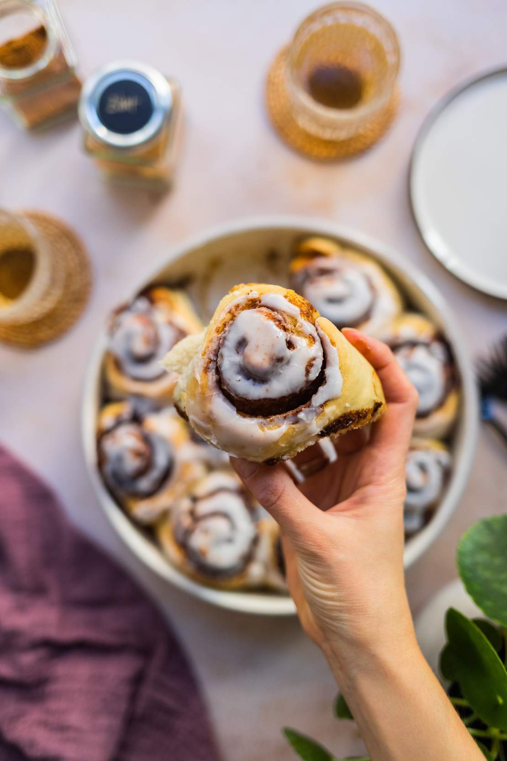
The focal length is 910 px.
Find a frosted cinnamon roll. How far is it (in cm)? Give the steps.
Position in the image: (271, 376)
Opposite edges: (164, 361), (382, 393)
Apparent size = √((382 - 164)² + (393 - 361)²) = 220 px
Real size ≈ 10.2 cm
Distance = focal length · real size / apparent size = 910 · 10.2 / 220 = 42.2 cm
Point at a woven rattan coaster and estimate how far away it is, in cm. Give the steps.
Position in the image: (308, 139)
Opposite edges: (266, 98), (371, 145)
Apparent size = √((371 - 266)² + (145 - 98)²) = 115 px
Real size ≈ 8.1 cm
Distance = focal length · real size / apparent size = 910 · 8.1 / 115 = 64.1 cm
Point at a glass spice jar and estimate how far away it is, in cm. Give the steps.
Position in the image: (131, 123)
Opposite edges: (117, 62), (147, 185)
Apparent size = √((147 - 117)² + (185 - 62)²) = 127 px
Real size ≈ 8.3 cm
Distance = focal length · real size / apparent size = 910 · 8.3 / 127 = 59.5 cm
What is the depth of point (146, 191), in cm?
65.1
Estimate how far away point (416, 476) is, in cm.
57.6
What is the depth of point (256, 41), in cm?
65.4
